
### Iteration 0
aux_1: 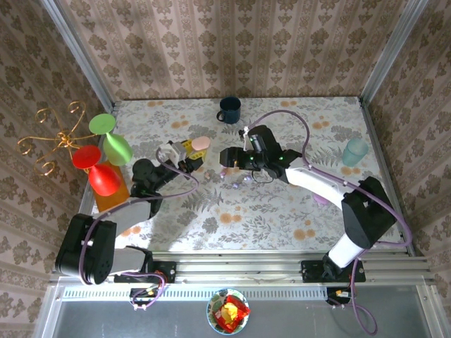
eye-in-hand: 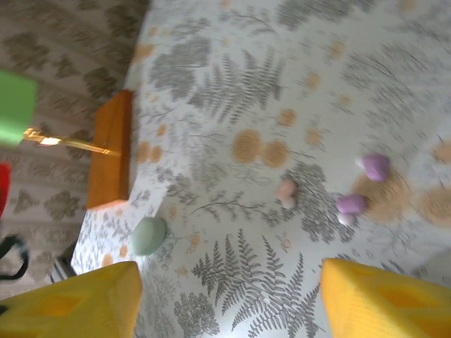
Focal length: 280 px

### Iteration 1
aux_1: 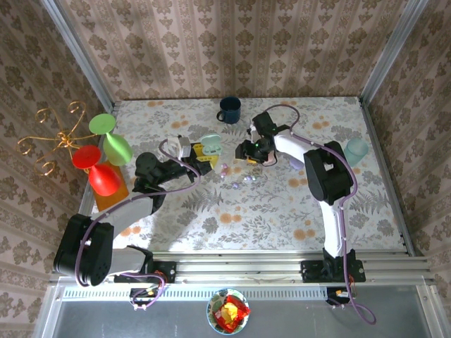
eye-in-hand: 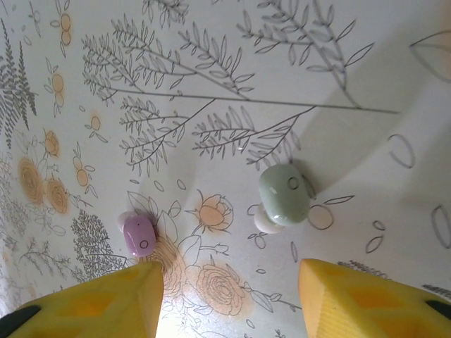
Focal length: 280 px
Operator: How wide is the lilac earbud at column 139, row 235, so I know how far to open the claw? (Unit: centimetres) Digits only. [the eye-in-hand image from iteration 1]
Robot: 1.5
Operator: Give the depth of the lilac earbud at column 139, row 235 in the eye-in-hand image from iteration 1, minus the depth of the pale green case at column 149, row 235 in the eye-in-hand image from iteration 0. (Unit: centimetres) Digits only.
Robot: -22.3
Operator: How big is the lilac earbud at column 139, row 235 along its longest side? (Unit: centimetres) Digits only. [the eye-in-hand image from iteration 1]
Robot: 2.5
